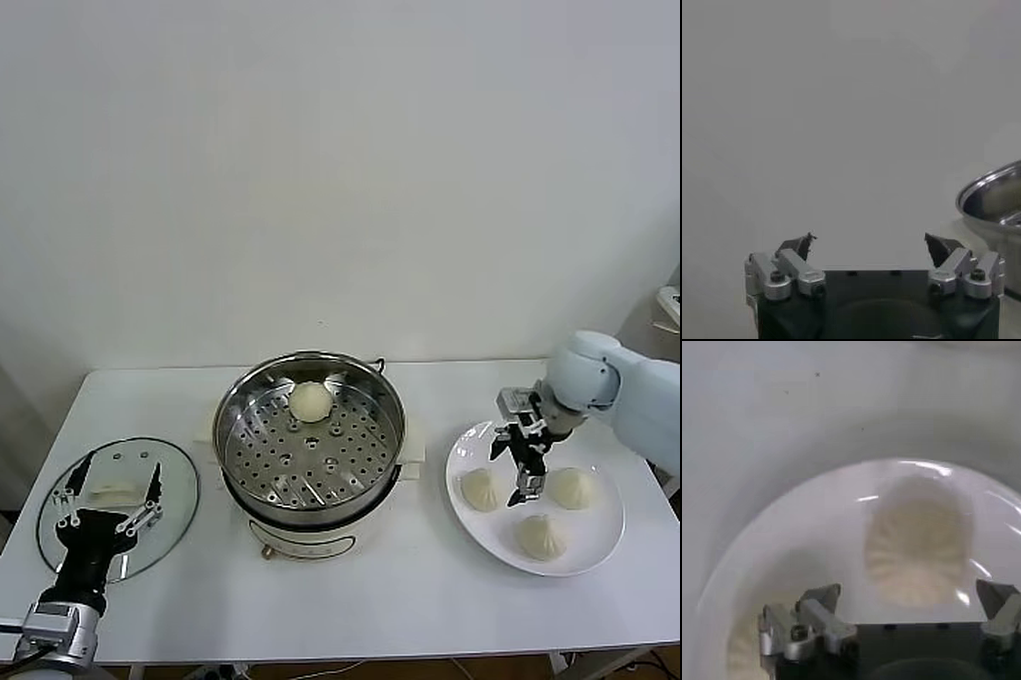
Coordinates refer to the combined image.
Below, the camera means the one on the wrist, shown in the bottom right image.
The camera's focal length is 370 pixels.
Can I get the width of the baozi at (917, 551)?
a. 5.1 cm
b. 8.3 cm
b
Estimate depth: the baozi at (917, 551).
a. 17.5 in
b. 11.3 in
b
